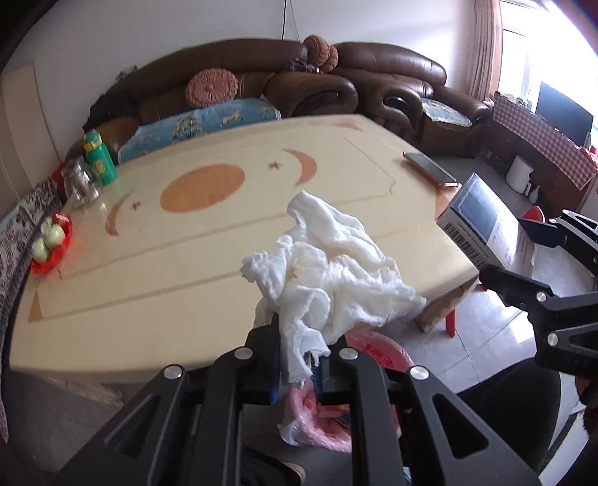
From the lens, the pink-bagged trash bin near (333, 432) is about 0.38m away.
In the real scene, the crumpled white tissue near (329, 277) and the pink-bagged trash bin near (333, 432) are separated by 0.49m, point to point.
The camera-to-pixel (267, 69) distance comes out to 1.28m.
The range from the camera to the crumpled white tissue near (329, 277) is 0.08m.
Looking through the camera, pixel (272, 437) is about 0.50m away.
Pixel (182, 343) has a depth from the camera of 0.25m.
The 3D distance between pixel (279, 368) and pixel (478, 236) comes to 0.13m.
